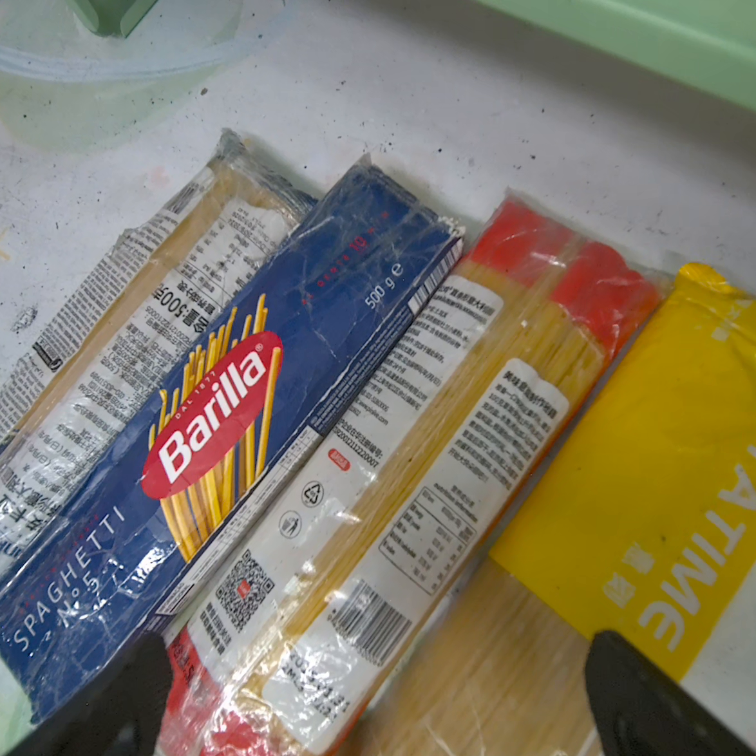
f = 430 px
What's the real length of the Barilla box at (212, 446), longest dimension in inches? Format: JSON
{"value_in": 10.3}
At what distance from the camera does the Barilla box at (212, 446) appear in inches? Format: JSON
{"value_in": 7.2}
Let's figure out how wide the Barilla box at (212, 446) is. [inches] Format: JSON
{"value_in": 2.8}
